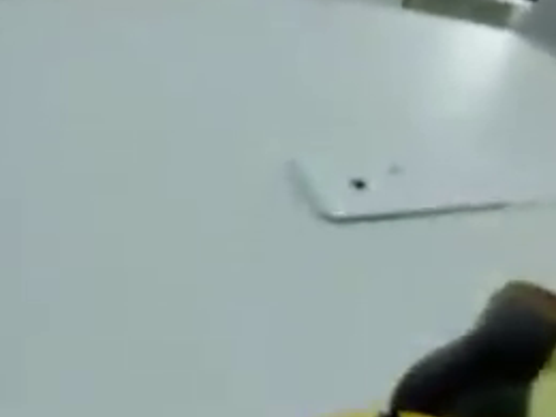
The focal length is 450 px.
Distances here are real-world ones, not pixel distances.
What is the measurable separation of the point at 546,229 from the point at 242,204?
0.189 metres

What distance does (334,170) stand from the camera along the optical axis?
0.270 metres

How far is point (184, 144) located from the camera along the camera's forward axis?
0.889 feet

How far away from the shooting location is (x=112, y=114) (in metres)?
0.291

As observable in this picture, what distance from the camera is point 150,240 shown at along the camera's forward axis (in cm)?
20.1

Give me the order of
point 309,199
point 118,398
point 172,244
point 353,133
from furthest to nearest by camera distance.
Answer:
point 353,133
point 309,199
point 172,244
point 118,398

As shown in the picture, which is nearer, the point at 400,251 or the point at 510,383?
the point at 510,383

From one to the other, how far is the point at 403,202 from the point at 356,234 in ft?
0.147

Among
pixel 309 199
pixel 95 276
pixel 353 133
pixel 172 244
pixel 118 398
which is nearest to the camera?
pixel 118 398

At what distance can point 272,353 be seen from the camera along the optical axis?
0.161m

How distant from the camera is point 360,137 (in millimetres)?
311

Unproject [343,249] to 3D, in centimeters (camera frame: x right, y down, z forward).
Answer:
(3.1, 1.9, 21.4)

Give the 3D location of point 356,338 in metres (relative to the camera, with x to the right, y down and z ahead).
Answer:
(0.029, 0.051, 0.171)

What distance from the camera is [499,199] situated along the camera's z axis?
0.272 meters

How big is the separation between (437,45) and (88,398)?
0.629m

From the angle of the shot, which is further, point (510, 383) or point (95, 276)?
point (95, 276)

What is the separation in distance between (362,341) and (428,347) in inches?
1.09

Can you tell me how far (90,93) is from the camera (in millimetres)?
314

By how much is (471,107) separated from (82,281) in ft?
1.240

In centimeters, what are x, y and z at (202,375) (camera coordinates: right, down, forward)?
(-2.8, 5.7, 15.0)

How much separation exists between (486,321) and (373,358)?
2.11 inches

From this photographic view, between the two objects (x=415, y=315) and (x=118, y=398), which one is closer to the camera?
(x=118, y=398)

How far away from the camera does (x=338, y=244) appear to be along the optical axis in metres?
0.216
